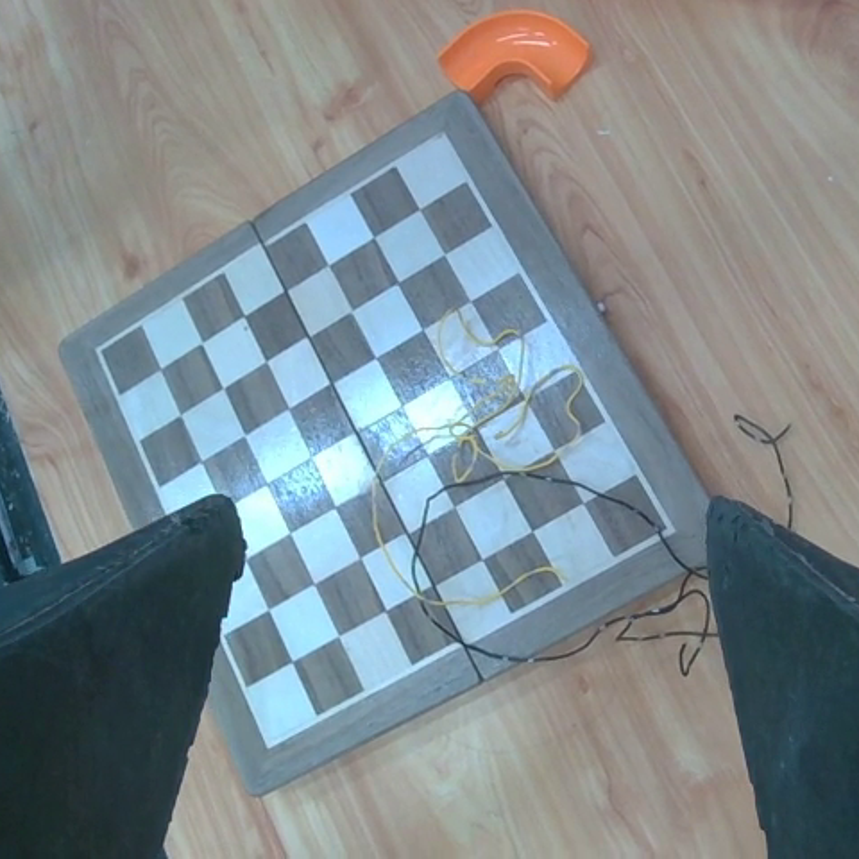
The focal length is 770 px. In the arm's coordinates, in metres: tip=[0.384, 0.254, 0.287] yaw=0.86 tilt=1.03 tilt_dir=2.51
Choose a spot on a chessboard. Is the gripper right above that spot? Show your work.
Chessboard: pixel (367, 362)
Going straight down, the gripper lands at: (558, 531)
Error right in the picture: about -0.103 m
Error up in the picture: about 0.092 m
Picture right, in the arm's axes = (cos(yaw), sin(yaw)) = (cos(0.86), sin(0.86)) = (0.652, 0.758)
Picture up, in the arm's axes = (-sin(yaw), cos(yaw)) = (-0.758, 0.652)
Move = error right * picture right + error up * picture up = -0.103 * (0.652, 0.758) + 0.092 * (-0.758, 0.652) = (-0.137, -0.018) m
Target = tip + move = (0.384, 0.254) + (-0.137, -0.018) = (0.247, 0.236) m
Distance to move = sqrt((-0.137)^2 + (-0.018)^2) = 0.138 m
Lined up (within 0.02 m)? 0.138 >= 0.02, so no
